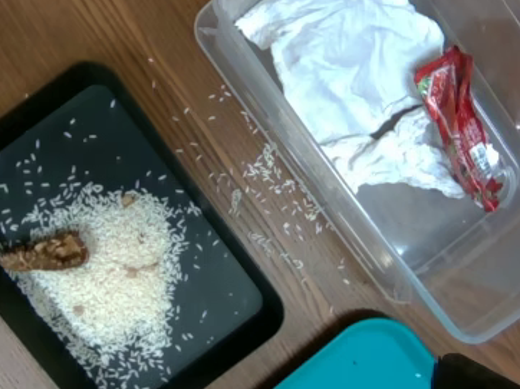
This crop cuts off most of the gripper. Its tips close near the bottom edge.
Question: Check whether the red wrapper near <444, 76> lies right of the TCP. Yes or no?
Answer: Yes.

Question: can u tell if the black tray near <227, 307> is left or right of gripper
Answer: Right.

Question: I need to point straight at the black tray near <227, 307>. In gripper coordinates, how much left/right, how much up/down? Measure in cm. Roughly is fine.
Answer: Right: 1 centimeter, then down: 19 centimeters.

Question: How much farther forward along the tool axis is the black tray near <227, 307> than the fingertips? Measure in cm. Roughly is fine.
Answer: 26 centimeters.

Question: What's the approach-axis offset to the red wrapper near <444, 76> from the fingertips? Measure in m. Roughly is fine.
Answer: 0.32 meters.

